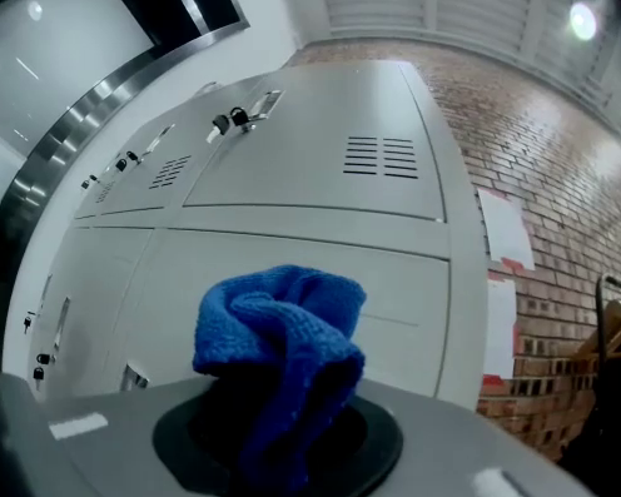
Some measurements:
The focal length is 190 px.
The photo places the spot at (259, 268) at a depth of one hundred thirty-five millimetres.
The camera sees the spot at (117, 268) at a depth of one hundred sixty-eight millimetres.
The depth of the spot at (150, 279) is one hundred forty-nine millimetres.
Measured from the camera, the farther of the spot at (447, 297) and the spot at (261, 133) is the spot at (261, 133).
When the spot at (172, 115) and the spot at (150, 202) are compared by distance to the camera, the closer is the spot at (150, 202).
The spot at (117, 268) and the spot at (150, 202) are one hundred four millimetres apart.
